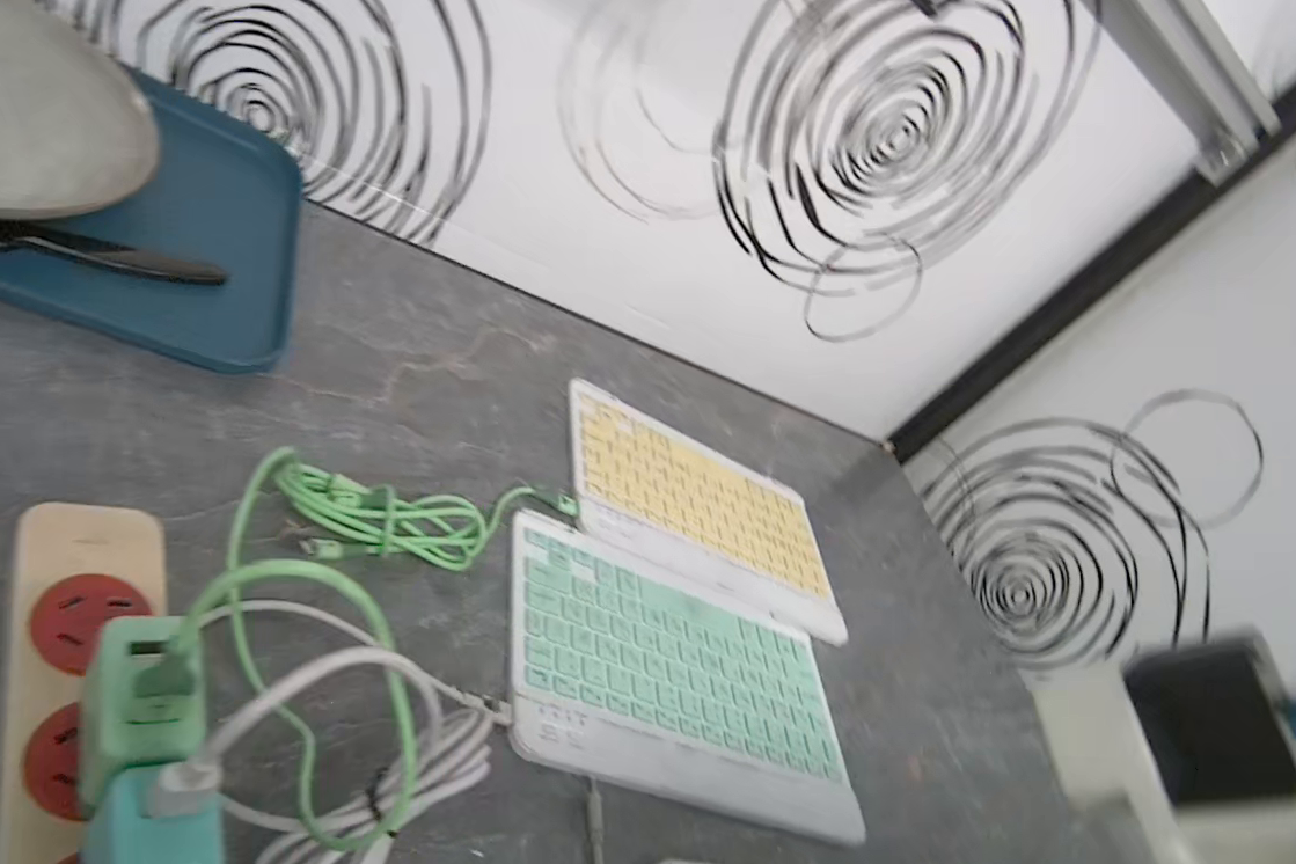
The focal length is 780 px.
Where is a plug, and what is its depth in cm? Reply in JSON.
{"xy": [141, 725], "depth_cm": 20.7}
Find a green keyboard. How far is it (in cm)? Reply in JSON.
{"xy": [636, 648], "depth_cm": 44.0}
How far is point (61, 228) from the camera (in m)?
0.39
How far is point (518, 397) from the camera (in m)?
0.53
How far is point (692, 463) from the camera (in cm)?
59.4
